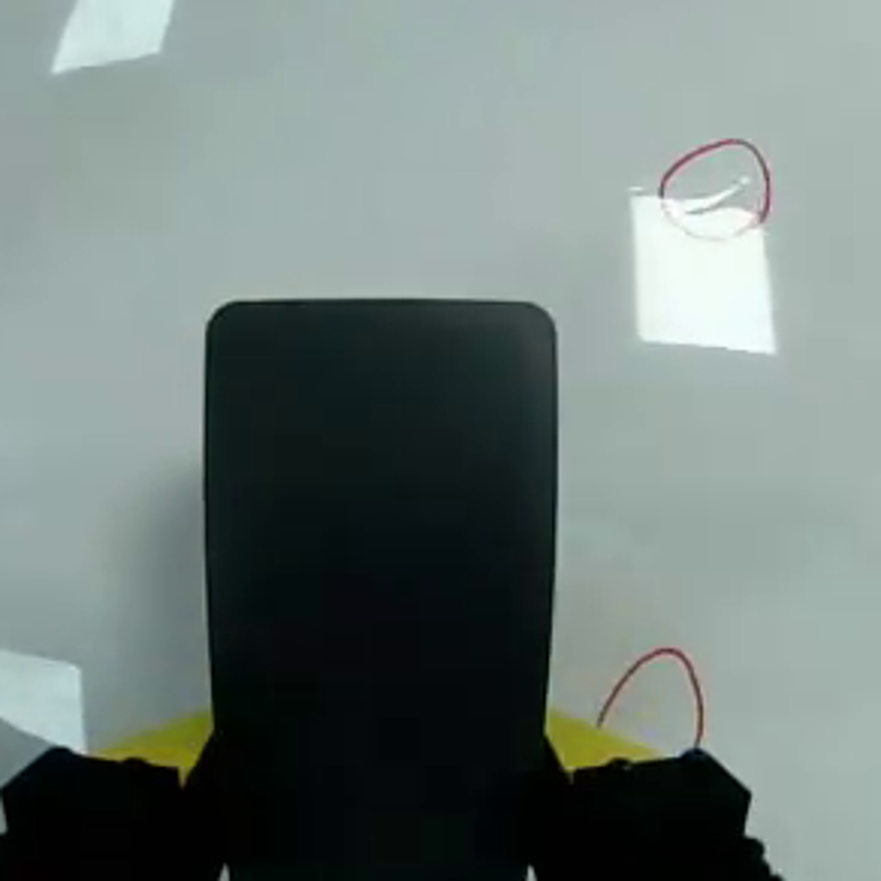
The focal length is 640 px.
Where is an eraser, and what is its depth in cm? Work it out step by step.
Position in the image: (378, 598)
Opposite edges: (209, 639), (550, 639)
Size in pixels = 550 - 209 = 341 px
Actual size ≈ 4.8 cm
Depth = focal length * actual size / size in pixels = 640 * 4.8 / 341 = 9.0 cm
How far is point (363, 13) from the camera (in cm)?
16.2
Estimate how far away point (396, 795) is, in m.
0.087
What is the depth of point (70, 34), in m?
0.170
